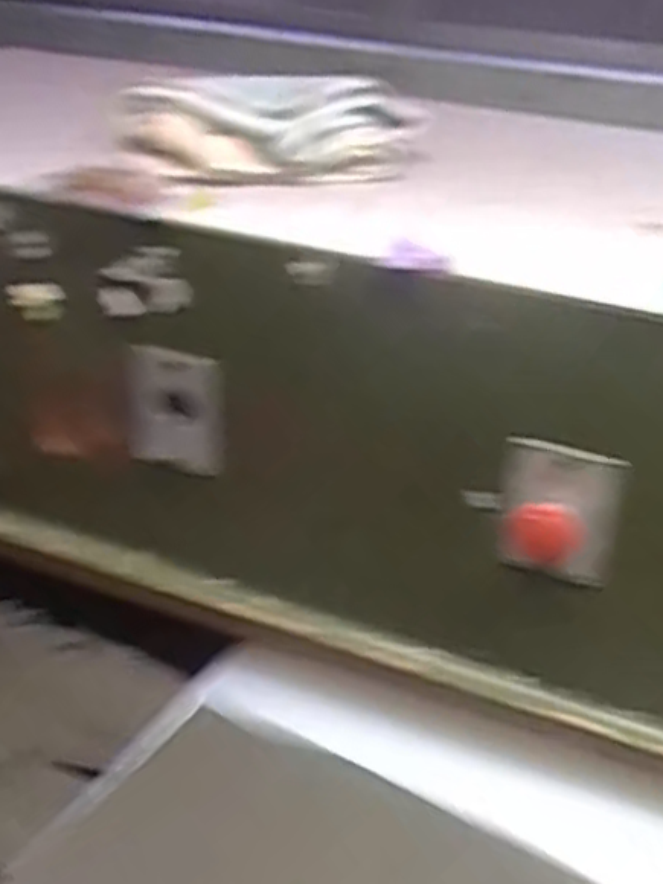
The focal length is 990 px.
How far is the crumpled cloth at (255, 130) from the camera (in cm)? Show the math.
Edge pixels: (121, 128), (422, 128)
True size ~ 24.0 cm
Size in pixels = 422 - 121 = 301 px
Distance = focal length * true size / size in pixels = 990 * 24.0 / 301 = 78.9 cm
